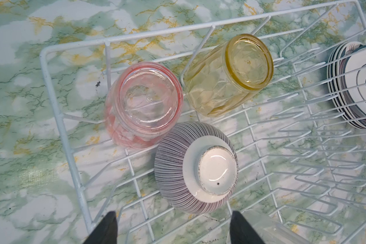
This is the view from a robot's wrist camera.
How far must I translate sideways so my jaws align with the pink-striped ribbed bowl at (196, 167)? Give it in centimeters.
2.7 to the right

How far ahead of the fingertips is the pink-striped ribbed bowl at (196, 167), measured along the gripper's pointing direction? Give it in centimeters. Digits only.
10.0

